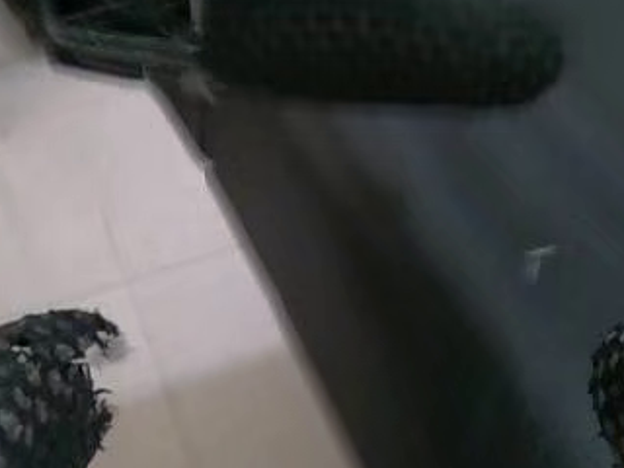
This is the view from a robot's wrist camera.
Prompt: Guess how far the surface at (529, 160) is from the lens. Use m. Leave out the unit.
Response: 0.289

Prompt: is the camera less than 0.08 metres away from the surface at (326, 92)
Answer yes or no.
Response: No

Prompt: Say the depth of the surface at (506, 199). Use m. Leave out the unit.
Response: 0.271

Prompt: How far is it from the surface at (94, 14) over to the surface at (506, 199), in m? Leave out the unit.
Response: 0.176

Prompt: Of the two, the surface at (601, 270) and the surface at (517, 102), which one is farther back?
Response: surface at (601, 270)

Prompt: I'd like to know the distance between the surface at (472, 160) and the surface at (517, 102). Use m. Leave out the unit.
Response: 0.172

Prompt: Give me the depth of the surface at (94, 14). Use m. Leave out the unit.
Response: 0.128

Prompt: How far away does the surface at (472, 160) sit from the point where this was shot, in m? Leave out the unit.
Response: 0.290

